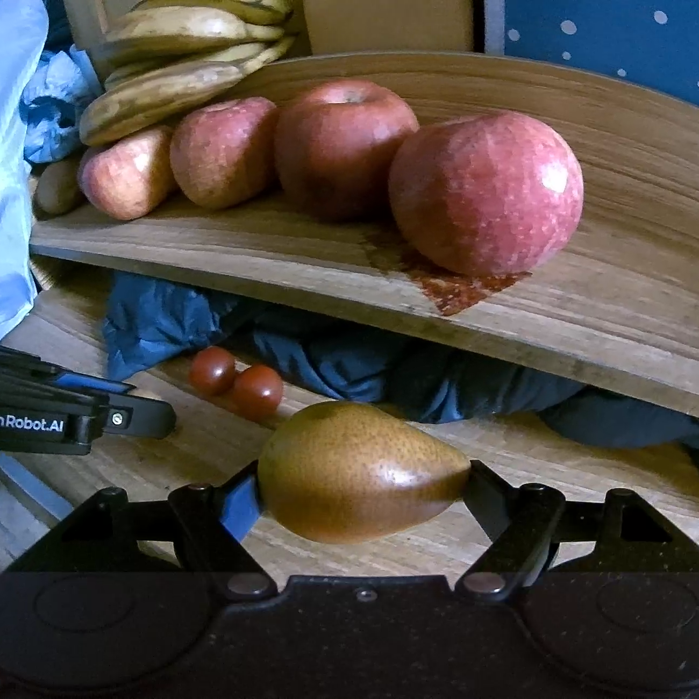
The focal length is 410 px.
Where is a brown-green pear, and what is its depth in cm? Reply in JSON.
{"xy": [357, 473], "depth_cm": 11.1}
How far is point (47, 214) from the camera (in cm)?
25.7
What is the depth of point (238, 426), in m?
0.191
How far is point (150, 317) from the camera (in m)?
0.199
